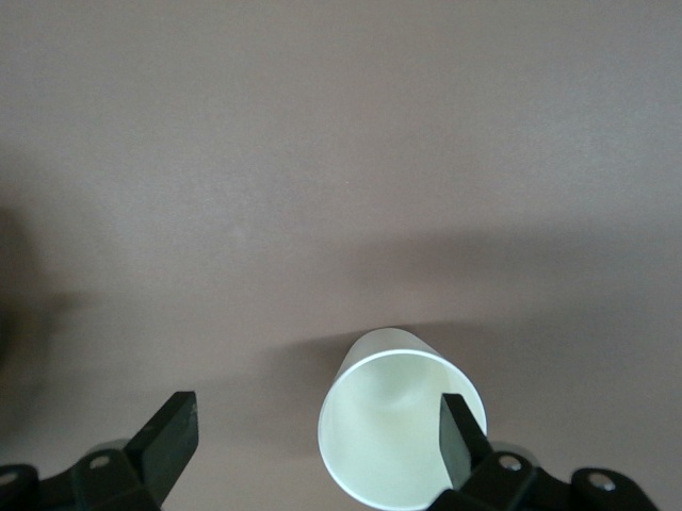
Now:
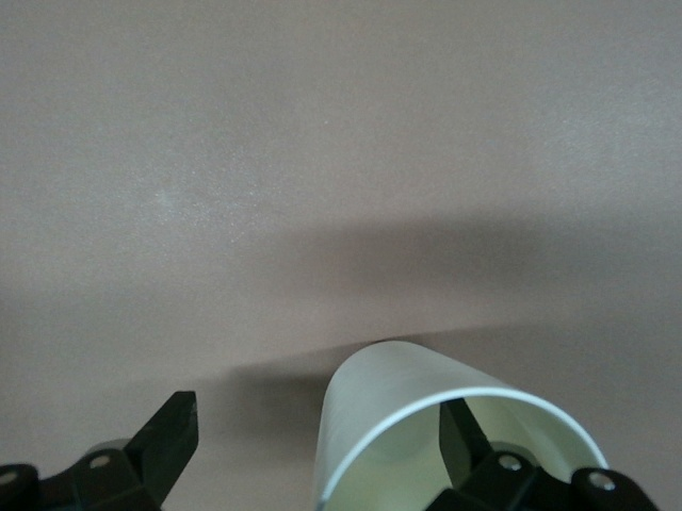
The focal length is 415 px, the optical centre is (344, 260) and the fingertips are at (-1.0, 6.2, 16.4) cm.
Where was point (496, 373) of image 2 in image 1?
[458, 353]
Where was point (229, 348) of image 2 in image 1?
[281, 333]
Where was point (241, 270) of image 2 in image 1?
[289, 279]
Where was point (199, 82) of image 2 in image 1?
[263, 156]
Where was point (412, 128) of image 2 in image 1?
[406, 180]
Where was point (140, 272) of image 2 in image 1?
[223, 280]
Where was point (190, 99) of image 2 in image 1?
[256, 167]
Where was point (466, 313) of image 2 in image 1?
[442, 306]
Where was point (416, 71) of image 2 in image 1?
[408, 144]
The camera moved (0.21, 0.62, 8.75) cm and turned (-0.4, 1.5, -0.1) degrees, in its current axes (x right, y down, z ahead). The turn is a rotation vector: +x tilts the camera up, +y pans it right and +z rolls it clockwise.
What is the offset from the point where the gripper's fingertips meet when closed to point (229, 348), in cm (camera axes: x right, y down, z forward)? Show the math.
Same point in image 1: (281, 333)
Lens distortion: small
Corrected for the turn = (281, 333) rotated by (0.4, -1.5, 0.1) degrees = (270, 330)
Disparity in x = 270 − 229 = 41 px
Pixels from centre = 270 − 344 = -74 px
Depth = (focal length × move right − pixels from centre × move ahead) / disparity = (415 × 0.21 − (-74) × 8.75) / 41 = (87.15 − (-647.5)) / 41 = 734.65 / 41 = 17.9 cm
Right of the camera = (x − centre x) × depth / focal length = (229 − 344) × 17.9 / 415 = -5.0 cm
Down from the camera = (y − centre y) × depth / focal length = (348 − 260) × 17.9 / 415 = 3.8 cm
Offset = (right, down, depth) − fingertips = (-5.0, 3.8, 17.9) − (-1.0, 6.2, 16.4) = (-4.0, -2.4, 1.5) cm
Between the fingers? no
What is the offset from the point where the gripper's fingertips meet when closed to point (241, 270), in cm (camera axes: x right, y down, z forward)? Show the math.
Same point in image 1: (289, 279)
Lens distortion: small
Corrected for the turn = (289, 279) rotated by (0.4, -1.5, 0.1) degrees = (278, 276)
Disparity in x = 278 − 241 = 37 px
Pixels from centre = 278 − 344 = -66 px
Depth = (focal length × move right − pixels from centre × move ahead) / disparity = (415 × 0.21 − (-66) × 8.75) / 37 = (87.15 − (-577.5)) / 37 = 664.65 / 37 = 18.0 cm
Right of the camera = (x − centre x) × depth / focal length = (241 − 344) × 18.0 / 415 = -4.5 cm
Down from the camera = (y − centre y) × depth / focal length = (270 − 260) × 18.0 / 415 = 0.4 cm
Offset = (right, down, depth) − fingertips = (-4.5, 0.4, 18.0) − (-1.0, 6.2, 16.4) = (-3.5, -5.8, 1.6) cm
Between the fingers? no
